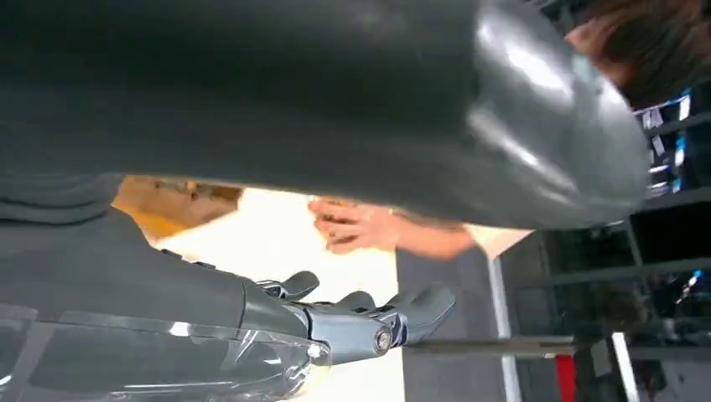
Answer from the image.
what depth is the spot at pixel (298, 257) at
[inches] 20.8in
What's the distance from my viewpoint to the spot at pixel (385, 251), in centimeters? 69.3cm
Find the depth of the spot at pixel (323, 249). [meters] 0.571m
